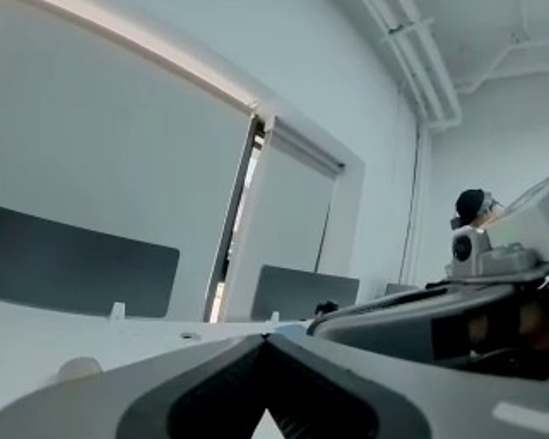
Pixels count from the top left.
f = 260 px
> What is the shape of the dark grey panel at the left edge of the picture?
Rectangular with a rounded corner
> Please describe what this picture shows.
The picture shows a tilted, low view across a white surface in a bright room, with a dark gripper in the foreground, grey panels, pale blinds, overhead pipes, and a person in dark headwear partly visible at the right.
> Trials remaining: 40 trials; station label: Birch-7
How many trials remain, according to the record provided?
40 trials
> Are the camera and the spot at pixel 79,368 more than 0.6 m apart?
no
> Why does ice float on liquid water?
Ice floats because it is less dense than liquid water.
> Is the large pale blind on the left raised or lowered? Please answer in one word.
Lowered
